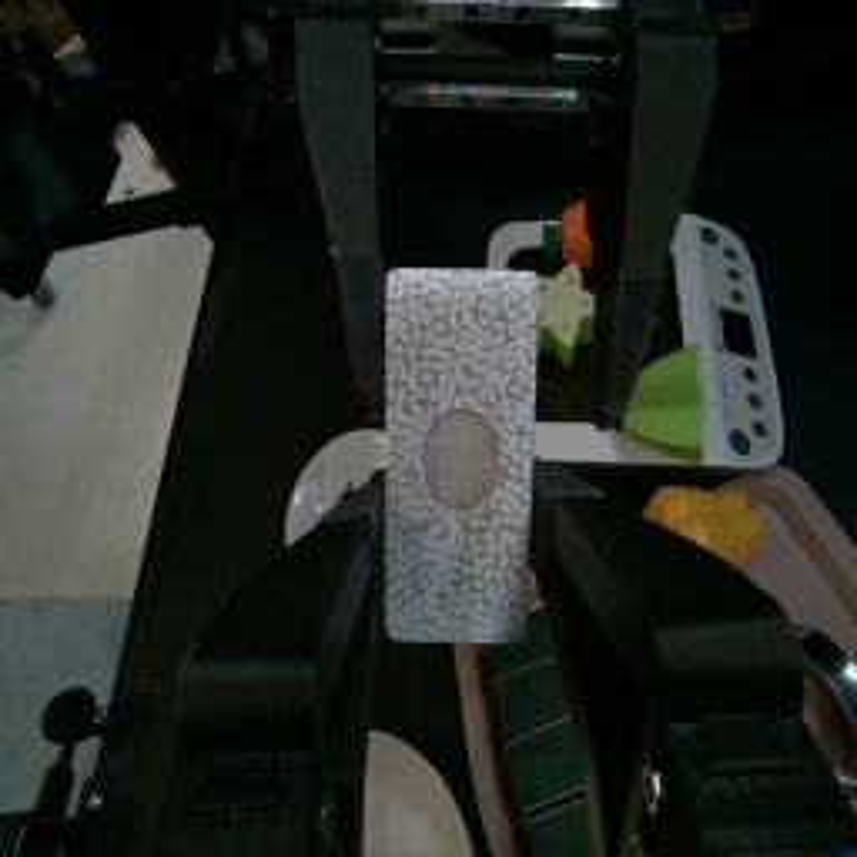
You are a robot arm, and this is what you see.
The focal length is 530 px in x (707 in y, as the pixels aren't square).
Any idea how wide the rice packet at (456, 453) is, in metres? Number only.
0.032
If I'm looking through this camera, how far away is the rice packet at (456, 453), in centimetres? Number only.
12.2
